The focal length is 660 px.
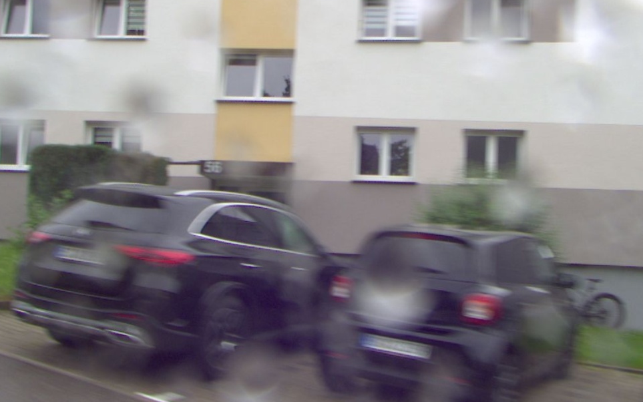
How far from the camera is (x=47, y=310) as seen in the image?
526 cm

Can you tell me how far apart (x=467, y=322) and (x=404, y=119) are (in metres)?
8.65

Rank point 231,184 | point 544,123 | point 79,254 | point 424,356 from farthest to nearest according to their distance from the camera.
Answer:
point 231,184
point 544,123
point 79,254
point 424,356

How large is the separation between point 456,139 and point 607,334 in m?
4.63

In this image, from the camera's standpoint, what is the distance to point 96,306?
5.19 m

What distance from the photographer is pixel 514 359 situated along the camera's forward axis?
5108 millimetres

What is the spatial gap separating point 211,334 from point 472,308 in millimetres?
2144

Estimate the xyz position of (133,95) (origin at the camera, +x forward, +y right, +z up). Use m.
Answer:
(13.94, -3.93, 2.10)

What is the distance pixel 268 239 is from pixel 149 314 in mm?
1801

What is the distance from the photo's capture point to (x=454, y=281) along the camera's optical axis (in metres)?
5.10

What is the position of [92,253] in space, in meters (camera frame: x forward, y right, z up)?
(5.35, -1.86, -0.41)

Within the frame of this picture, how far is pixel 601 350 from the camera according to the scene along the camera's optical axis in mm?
8254

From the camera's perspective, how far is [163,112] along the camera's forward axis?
45.3 feet

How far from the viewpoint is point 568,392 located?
6.49 meters

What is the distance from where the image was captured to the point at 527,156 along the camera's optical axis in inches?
510

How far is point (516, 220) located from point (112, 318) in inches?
229

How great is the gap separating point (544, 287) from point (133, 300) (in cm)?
377

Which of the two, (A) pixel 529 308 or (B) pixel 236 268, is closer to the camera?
(A) pixel 529 308

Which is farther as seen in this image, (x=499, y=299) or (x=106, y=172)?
(x=106, y=172)

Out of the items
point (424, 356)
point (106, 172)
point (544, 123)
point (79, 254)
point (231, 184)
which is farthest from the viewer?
point (231, 184)

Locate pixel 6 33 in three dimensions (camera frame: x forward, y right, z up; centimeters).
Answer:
(1489, -700, 356)

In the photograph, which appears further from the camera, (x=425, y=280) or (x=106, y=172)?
(x=106, y=172)

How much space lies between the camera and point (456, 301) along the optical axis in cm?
498
